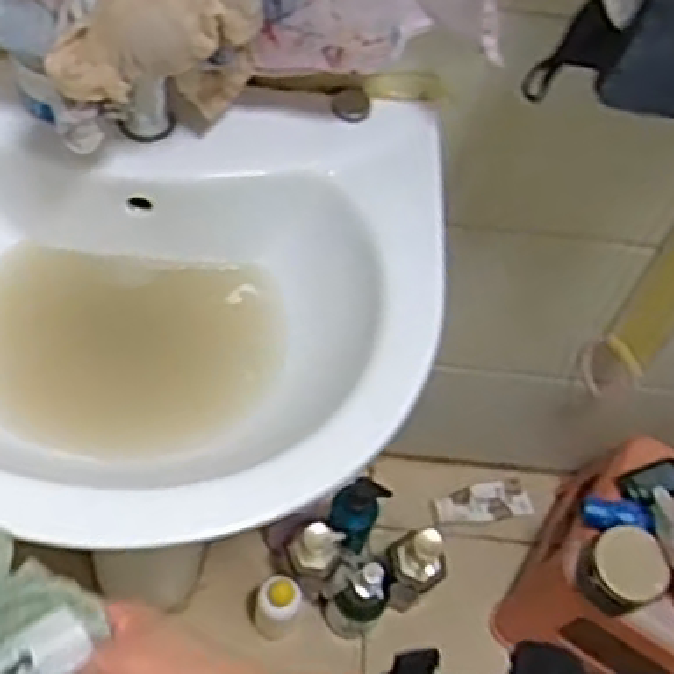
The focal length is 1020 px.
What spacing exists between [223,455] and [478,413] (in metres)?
0.809

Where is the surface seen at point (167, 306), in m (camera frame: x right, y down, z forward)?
(-0.158, -0.030, 0.939)

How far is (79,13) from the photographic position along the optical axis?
2.293ft

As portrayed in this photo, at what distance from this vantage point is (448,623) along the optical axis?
4.960 feet

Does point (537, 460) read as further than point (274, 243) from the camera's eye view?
Yes

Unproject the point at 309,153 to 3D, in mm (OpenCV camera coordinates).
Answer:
(-25, -168, 920)

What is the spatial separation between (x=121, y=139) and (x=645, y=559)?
754 millimetres

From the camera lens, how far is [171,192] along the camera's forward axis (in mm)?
913

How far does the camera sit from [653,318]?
48.01 inches

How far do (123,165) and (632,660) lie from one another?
911mm

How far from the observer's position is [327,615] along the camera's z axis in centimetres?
148.3

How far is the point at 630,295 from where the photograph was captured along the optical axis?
122.1 centimetres

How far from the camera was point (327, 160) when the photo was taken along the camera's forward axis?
3.017 feet

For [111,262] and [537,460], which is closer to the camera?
[111,262]

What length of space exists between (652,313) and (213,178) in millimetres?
579

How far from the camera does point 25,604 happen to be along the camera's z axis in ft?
1.620

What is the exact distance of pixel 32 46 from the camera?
76.3 centimetres

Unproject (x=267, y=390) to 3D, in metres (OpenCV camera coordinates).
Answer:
(-0.061, 0.045, 0.882)

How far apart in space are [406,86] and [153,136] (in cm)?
24.3

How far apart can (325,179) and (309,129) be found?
0.064m
